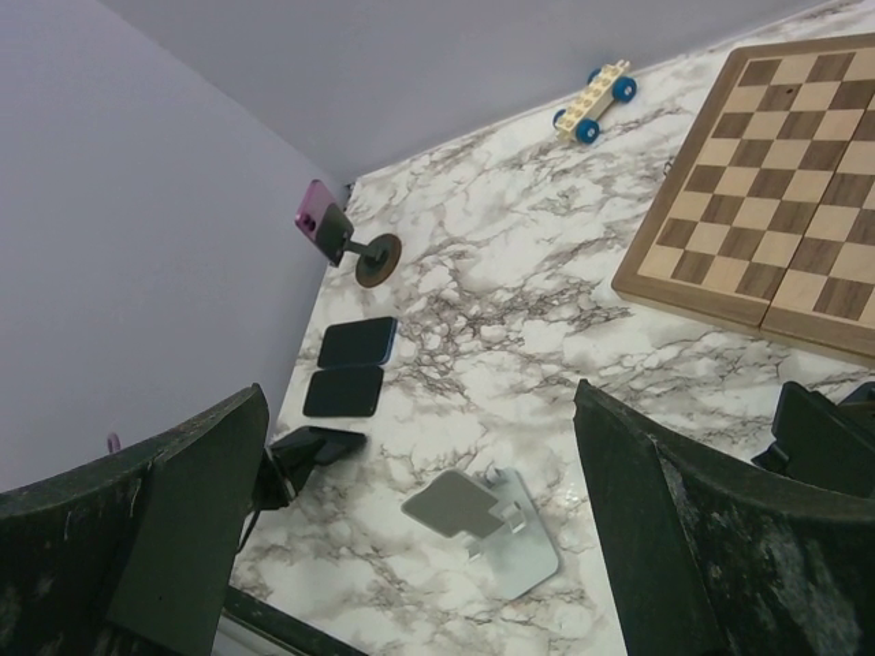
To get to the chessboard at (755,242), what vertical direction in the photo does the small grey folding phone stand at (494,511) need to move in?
up
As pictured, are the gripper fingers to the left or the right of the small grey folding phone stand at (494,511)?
left
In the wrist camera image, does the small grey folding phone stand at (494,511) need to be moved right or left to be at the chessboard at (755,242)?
right
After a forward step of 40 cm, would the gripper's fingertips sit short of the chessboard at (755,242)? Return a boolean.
false
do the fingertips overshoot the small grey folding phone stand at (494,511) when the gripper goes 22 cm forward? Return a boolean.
true
